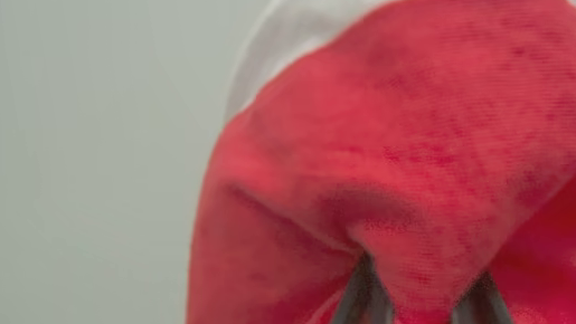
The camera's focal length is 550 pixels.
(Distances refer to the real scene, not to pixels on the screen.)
distance from pixel [446, 315] to pixel [469, 129] - 1.1 inches
true distance pixel [377, 68] to pixel [172, 178] - 22.1 inches
viewer distance to pixel [469, 129] - 3.0 inches
farthest of pixel [172, 178] and pixel [256, 139] - pixel [172, 178]
pixel [370, 89] ↔ pixel [256, 139] distance - 0.9 inches
pixel [446, 315] range from camera - 3.0 inches
lens-to-pixel [377, 68] distance - 3.4 inches
